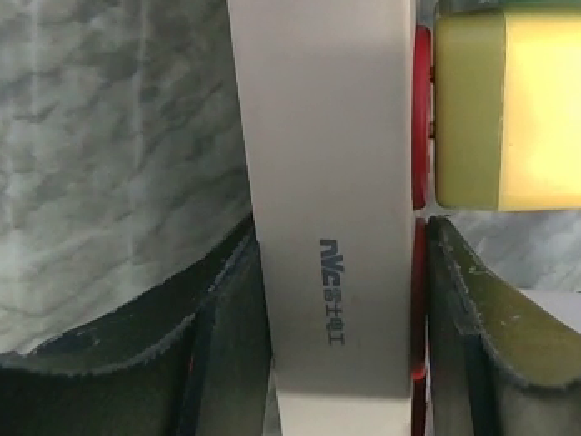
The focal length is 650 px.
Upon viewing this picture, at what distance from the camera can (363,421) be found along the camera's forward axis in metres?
0.141

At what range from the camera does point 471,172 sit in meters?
0.127

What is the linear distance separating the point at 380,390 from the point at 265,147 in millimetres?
58

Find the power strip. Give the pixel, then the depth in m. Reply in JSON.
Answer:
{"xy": [325, 79], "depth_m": 0.106}

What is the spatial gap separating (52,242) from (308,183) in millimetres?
61

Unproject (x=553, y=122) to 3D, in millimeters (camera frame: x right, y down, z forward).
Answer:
(51, -18, 119)

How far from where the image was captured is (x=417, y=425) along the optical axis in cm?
14.6

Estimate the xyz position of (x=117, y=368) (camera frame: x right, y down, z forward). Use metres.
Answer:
(-0.015, 0.013, 0.060)

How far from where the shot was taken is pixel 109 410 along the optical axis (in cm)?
5.8

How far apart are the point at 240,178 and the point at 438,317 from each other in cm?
6.7

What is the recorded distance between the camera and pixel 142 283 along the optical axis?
6.24 inches

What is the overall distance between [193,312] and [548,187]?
0.075m

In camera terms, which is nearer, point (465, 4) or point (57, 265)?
point (465, 4)

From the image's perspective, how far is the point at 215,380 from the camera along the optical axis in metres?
0.089

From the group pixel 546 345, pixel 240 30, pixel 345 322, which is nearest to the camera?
pixel 546 345

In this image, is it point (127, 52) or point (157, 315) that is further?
point (127, 52)

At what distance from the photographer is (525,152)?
0.402 ft

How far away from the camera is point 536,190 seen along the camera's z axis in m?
0.126
